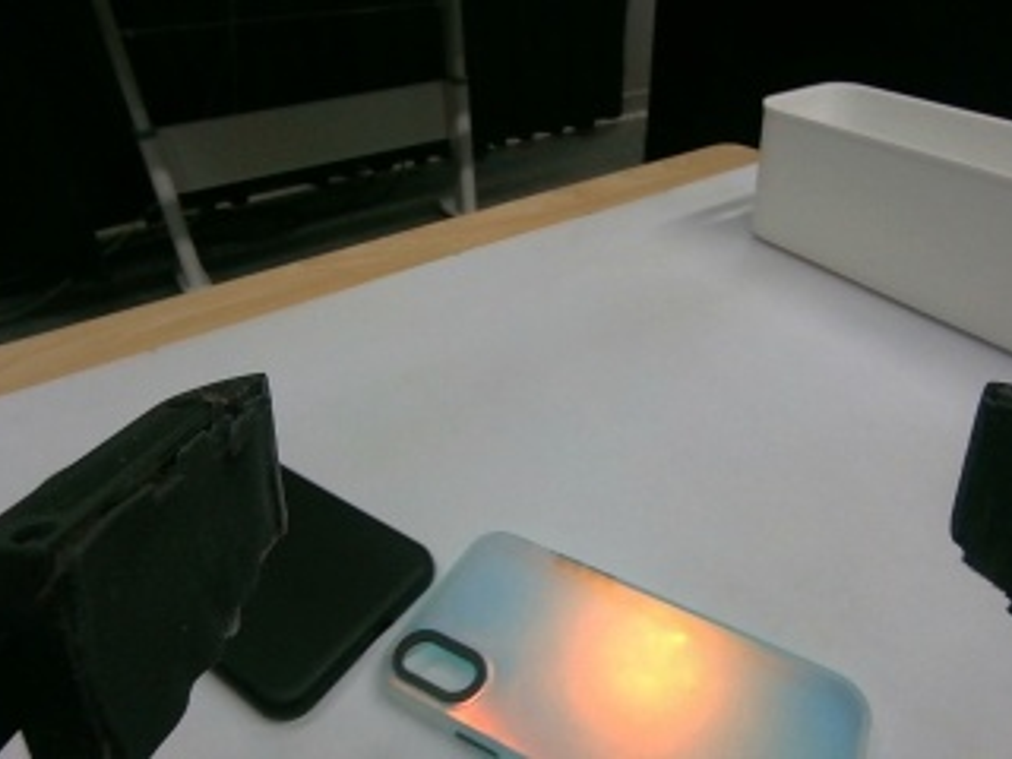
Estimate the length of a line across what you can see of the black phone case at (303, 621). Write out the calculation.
True span ≈ 7.8 cm
Endpoints: (256, 705), (365, 512)
Span in pixels = √((365 − 256)² + (705 − 512)²) = 222 px
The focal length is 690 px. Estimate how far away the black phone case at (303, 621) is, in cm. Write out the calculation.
Depth = focal length × true span ÷ span in pixels = 690 × 7.8 ÷ 222 = 24.2 cm
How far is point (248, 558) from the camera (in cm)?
7.8
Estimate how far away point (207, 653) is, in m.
0.071
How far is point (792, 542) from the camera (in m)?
0.276
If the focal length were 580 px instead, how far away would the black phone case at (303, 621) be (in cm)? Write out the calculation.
Depth = focal length × true span ÷ span in pixels = 580 × 7.8 ÷ 222 = 20.4 cm
